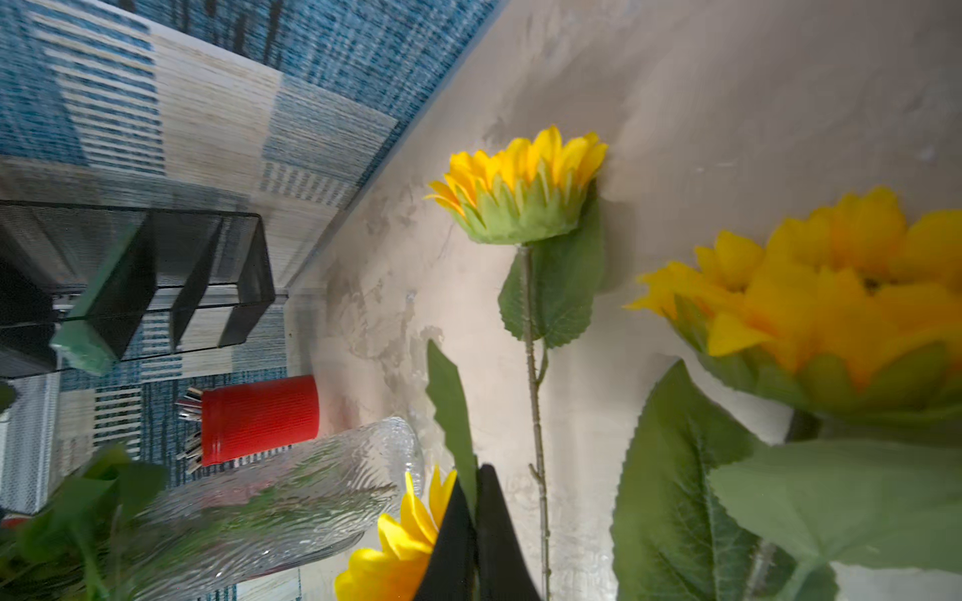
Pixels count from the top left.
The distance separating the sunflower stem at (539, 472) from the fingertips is 121 mm.
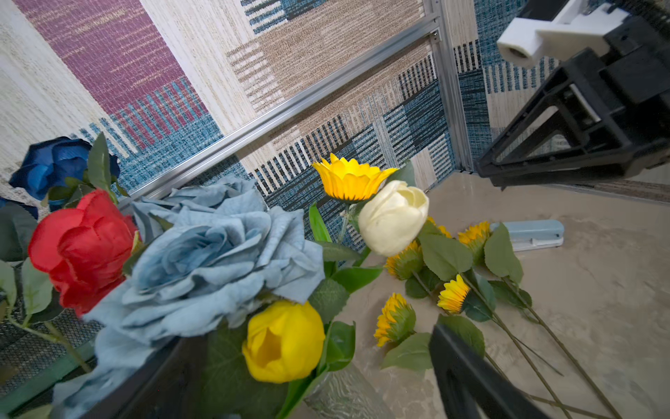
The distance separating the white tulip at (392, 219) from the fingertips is 71 mm.
